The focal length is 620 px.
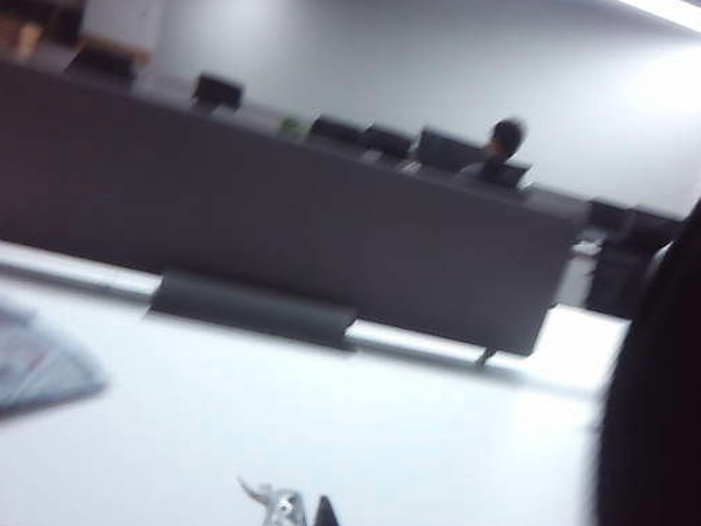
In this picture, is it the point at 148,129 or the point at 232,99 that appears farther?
the point at 232,99

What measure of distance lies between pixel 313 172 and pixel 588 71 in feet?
18.994

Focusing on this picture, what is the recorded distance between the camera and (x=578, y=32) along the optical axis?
610.8 cm

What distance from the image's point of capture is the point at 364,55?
638.4 cm

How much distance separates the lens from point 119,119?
1137mm

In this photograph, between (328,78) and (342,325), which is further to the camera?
(328,78)

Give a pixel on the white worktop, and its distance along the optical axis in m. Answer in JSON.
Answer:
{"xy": [368, 450], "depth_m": 0.828}

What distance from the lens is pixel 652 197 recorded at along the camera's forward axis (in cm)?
628.9

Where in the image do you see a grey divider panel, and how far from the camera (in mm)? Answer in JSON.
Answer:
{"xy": [260, 230], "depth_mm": 1217}

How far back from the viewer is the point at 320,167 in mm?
1195

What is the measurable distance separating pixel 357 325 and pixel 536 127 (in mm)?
5545

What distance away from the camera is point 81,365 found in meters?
0.826

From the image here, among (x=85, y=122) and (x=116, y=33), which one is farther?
(x=116, y=33)

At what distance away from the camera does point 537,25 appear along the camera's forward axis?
614.1 centimetres

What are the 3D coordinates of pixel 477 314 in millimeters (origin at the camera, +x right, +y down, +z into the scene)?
(275, 112, 1331)

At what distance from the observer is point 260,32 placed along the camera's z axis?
641.9 centimetres

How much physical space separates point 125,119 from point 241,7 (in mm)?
5784

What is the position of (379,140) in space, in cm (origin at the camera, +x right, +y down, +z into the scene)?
(17.8, -76.3, 385.0)

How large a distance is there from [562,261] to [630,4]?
579.8 cm
